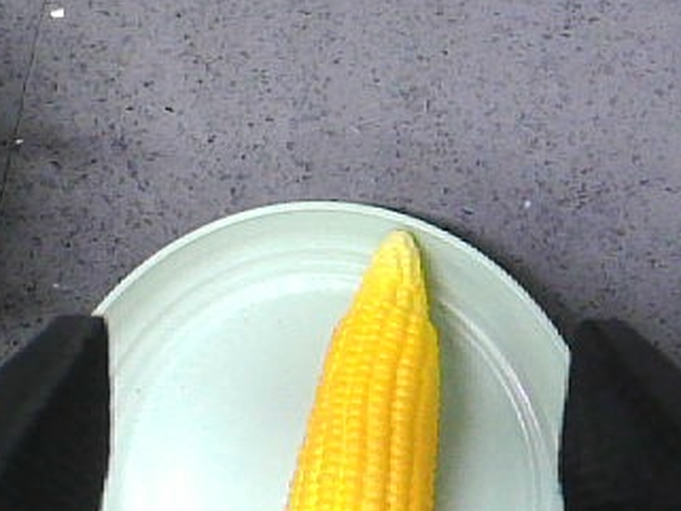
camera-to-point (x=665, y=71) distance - 17 in
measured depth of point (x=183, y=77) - 17 in
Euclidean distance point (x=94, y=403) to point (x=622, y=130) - 14 in
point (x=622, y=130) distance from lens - 17 in
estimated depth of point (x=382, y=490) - 14 in
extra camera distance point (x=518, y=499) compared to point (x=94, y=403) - 10 in
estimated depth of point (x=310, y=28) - 17 in
